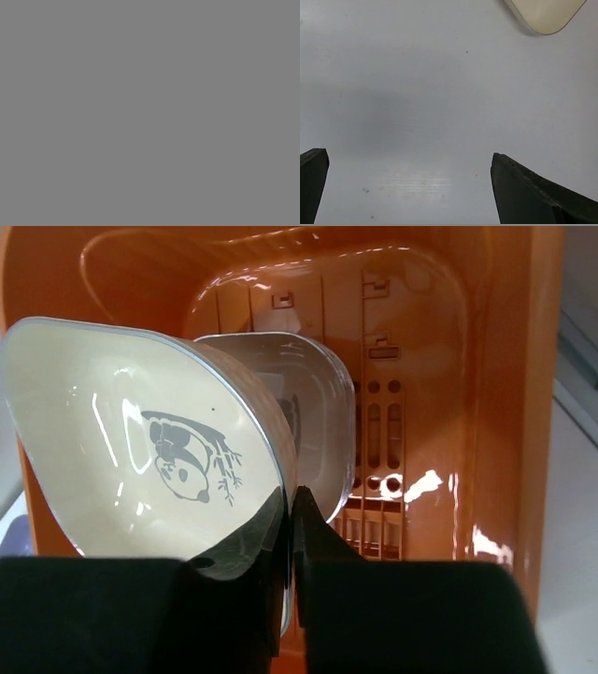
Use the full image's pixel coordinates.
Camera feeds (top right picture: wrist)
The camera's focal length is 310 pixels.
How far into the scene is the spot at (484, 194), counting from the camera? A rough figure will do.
468 mm.
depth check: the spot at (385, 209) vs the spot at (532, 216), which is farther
The spot at (385, 209).
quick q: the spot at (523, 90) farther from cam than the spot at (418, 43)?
Yes.
